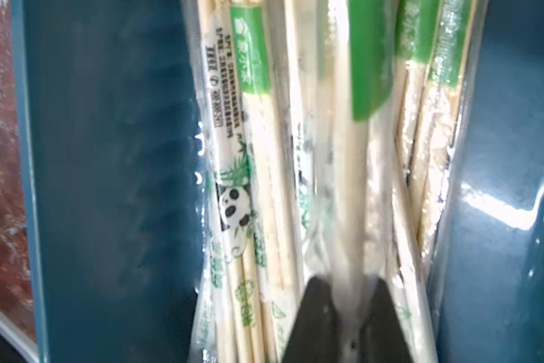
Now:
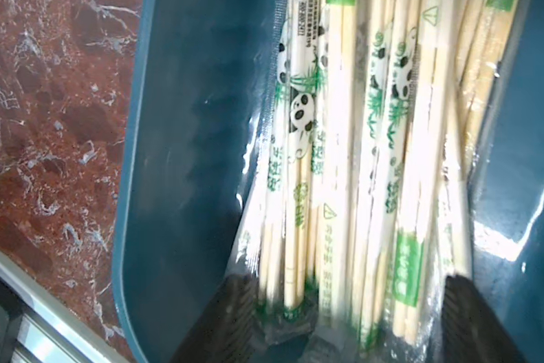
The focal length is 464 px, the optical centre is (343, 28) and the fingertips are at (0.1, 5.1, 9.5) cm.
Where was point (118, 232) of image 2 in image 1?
[43, 343]
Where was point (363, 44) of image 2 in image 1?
[288, 133]
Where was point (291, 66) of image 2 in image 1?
[214, 159]
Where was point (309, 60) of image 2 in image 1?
[234, 151]
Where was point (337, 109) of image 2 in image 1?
[270, 203]
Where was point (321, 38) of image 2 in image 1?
[245, 125]
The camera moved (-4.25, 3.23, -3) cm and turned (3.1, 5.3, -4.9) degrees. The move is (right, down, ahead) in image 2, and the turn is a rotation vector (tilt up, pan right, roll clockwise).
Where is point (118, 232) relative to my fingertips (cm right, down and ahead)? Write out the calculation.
Same point in image 1: (43, 343)
Lens distortion: small
With the camera's turn undone = (43, 343) rotated by (-3.1, -5.3, 4.9) degrees = (-67, 374)
Shift in x = -67 - 118 = -185 px
Pixels from centre = -67 - 343 = -410 px
Depth = (focal length × move right - pixels from centre × move ahead) / shift = (464 × (-4.25) - (-410) × (-3)) / (-185) = (-1972 - 1230) / (-185) = -3202 / (-185) = 17.3 cm
Right of the camera ≈ -8.4 cm
Down from the camera ≈ 7.1 cm
From the fingertips = (right, down, depth) - fingertips = (-8.4, 7.1, 17.3) - (0.1, 5.1, 9.5) = (-8.5, 2.0, 7.8) cm
Between the fingers? no
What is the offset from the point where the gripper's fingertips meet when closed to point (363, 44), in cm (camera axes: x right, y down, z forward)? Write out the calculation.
Same point in image 1: (288, 133)
Lens distortion: small
With the camera's turn undone = (288, 133) rotated by (-3.1, -5.3, 4.9) degrees = (233, 155)
Shift in x = 233 - 363 = -130 px
Pixels from centre = 233 - 343 = -110 px
Depth = (focal length × move right - pixels from centre × move ahead) / shift = (464 × (-4.25) - (-110) × (-3)) / (-130) = (-1972 - 330) / (-130) = -2302 / (-130) = 17.7 cm
Right of the camera = (x - centre x) × depth / focal length = (363 - 343) × 17.7 / 464 = 0.8 cm
Down from the camera = (y - centre y) × depth / focal length = (44 - 28) × 17.7 / 464 = 0.6 cm
From the fingertips = (right, down, depth) - fingertips = (0.8, 0.6, 17.7) - (0.1, 5.1, 9.5) = (0.7, -4.5, 8.2) cm
Between the fingers? no
